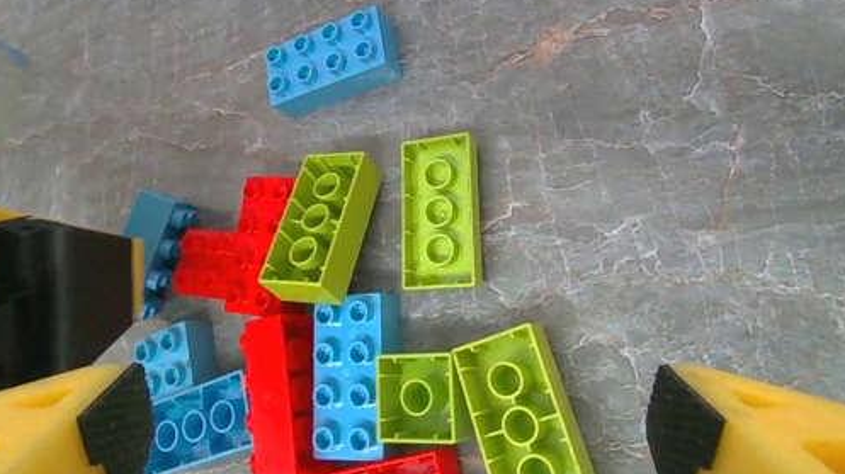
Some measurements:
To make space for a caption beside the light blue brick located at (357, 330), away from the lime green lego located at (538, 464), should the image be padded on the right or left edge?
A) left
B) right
A
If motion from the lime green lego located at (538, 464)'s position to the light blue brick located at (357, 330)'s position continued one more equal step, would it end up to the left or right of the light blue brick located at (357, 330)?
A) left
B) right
A
